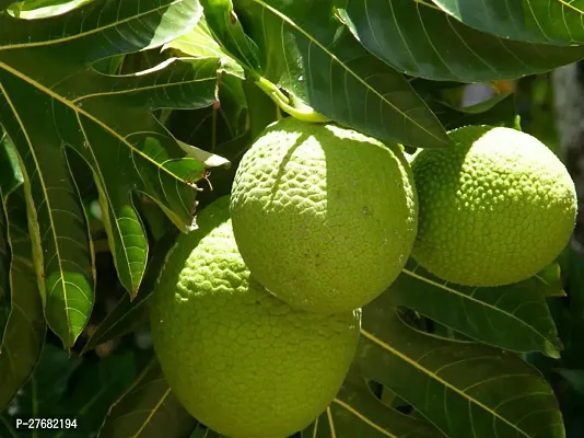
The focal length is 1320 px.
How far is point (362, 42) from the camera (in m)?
1.06
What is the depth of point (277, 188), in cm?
102.8
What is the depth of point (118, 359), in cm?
145.7
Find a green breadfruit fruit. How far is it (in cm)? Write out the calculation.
Location: (323, 215)
Edges: (264, 131), (382, 291)
Size in pixels = sqrt((382 - 264)**2 + (291 - 131)**2) = 199 px
Actual size ~ 15.5 cm
Depth = focal length * actual size / size in pixels = 1320 * 15.5 / 199 = 102.8 cm
